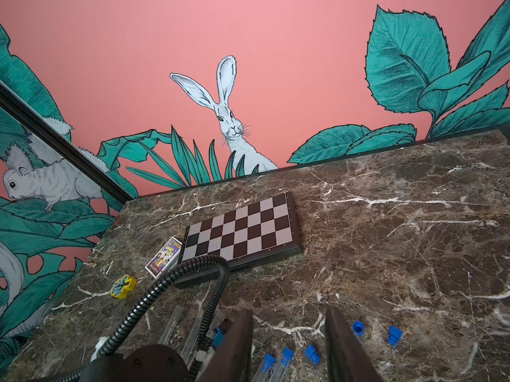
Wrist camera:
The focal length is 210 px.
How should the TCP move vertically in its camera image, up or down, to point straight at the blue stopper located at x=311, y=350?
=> down
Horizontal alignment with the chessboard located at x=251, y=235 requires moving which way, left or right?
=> left
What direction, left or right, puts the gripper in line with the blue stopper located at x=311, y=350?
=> right
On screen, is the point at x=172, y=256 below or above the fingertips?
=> above
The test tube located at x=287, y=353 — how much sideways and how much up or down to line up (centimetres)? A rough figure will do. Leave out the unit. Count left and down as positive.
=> [0, 25]
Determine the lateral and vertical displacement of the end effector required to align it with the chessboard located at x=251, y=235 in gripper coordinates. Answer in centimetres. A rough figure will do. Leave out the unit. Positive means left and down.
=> [8, 19]
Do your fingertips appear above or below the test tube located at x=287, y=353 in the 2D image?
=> above
